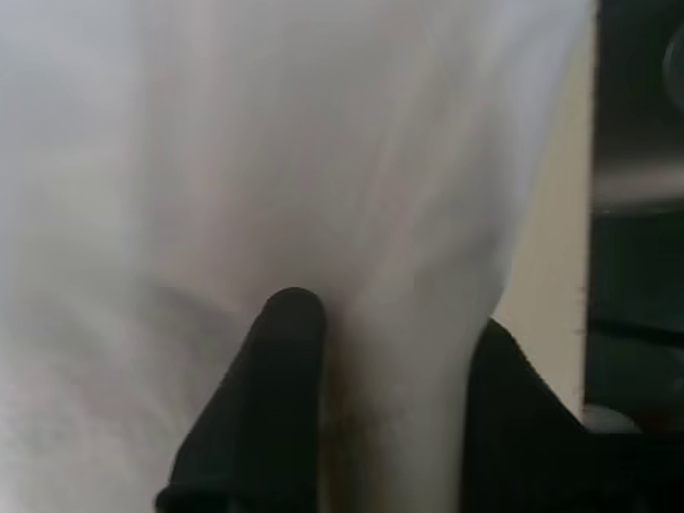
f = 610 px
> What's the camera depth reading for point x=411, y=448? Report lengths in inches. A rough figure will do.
3 inches
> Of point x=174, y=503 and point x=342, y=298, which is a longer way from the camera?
Point x=342, y=298
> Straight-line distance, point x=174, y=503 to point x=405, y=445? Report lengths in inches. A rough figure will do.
1 inch
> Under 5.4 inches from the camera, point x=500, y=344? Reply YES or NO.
YES
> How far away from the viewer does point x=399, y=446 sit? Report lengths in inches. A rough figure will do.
3 inches
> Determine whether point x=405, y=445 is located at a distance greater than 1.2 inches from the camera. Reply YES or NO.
YES
